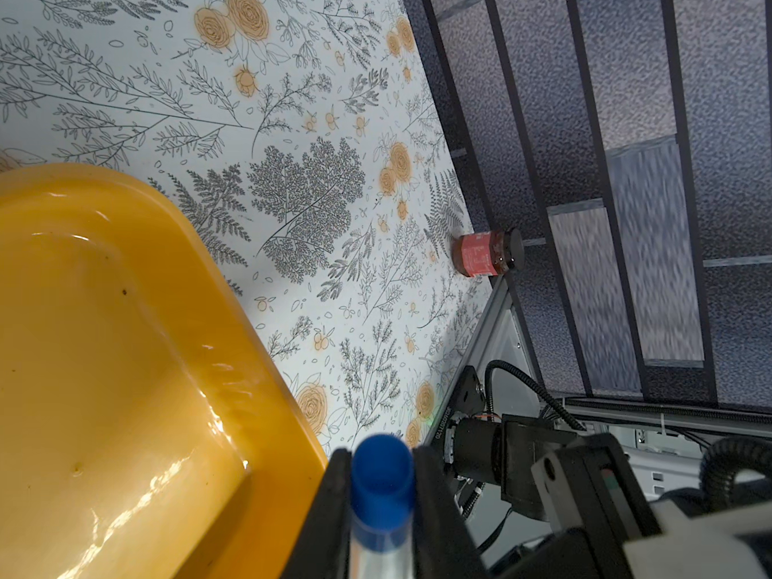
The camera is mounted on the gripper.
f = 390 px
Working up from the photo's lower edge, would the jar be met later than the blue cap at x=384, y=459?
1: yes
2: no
1
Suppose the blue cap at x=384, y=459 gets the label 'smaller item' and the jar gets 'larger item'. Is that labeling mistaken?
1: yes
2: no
2
